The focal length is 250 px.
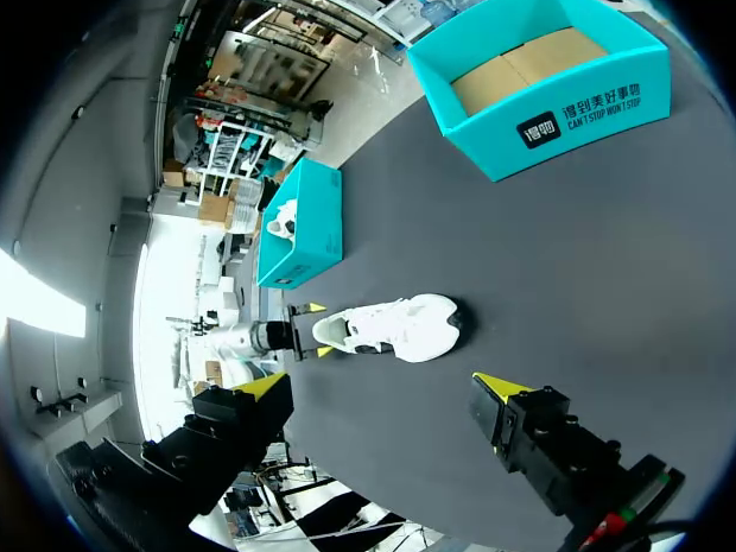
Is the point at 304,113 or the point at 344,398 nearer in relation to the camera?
the point at 344,398

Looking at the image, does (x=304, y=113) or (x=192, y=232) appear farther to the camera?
(x=192, y=232)

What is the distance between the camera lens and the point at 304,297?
819 mm

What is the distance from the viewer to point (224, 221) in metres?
2.487

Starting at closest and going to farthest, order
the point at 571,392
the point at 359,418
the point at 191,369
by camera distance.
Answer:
the point at 571,392
the point at 359,418
the point at 191,369

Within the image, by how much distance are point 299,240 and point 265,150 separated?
3.544m

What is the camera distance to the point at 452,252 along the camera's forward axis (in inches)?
15.52

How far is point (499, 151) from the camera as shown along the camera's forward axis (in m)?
0.270

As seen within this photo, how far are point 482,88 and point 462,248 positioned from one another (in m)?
0.341

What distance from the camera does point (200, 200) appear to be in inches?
155.56

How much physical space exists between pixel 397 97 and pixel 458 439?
8.034 feet

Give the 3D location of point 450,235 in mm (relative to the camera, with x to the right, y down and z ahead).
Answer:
(138, -69, 400)

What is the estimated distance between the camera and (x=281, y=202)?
0.847 metres

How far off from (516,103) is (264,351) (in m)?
0.679

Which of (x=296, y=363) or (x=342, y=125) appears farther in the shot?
(x=342, y=125)

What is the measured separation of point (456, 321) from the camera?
0.328 metres

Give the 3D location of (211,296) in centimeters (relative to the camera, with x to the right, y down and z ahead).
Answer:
(-262.9, 30.9, 359.4)

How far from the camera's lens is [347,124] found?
8.162ft

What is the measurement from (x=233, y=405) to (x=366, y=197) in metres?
0.594

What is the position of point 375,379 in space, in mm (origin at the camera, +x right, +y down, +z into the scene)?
(15, 221, 501)

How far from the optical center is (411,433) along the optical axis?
40.3 centimetres

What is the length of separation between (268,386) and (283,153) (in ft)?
12.201

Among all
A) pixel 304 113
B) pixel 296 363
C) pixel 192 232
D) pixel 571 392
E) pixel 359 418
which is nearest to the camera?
pixel 571 392
